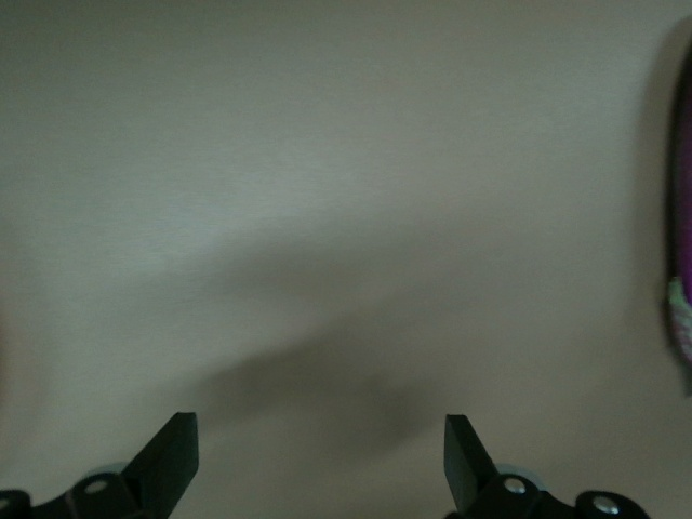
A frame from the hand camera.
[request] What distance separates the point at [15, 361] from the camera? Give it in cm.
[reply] Roughly 20.7 centimetres.
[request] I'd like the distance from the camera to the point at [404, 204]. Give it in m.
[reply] Roughly 0.235 metres.
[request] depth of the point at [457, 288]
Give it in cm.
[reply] Roughly 24.3 centimetres.
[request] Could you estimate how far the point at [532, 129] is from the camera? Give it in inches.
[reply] Roughly 9.6 inches.
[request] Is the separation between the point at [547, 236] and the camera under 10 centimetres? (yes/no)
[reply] No.
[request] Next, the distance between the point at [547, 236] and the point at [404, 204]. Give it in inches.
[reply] Roughly 3.6 inches.
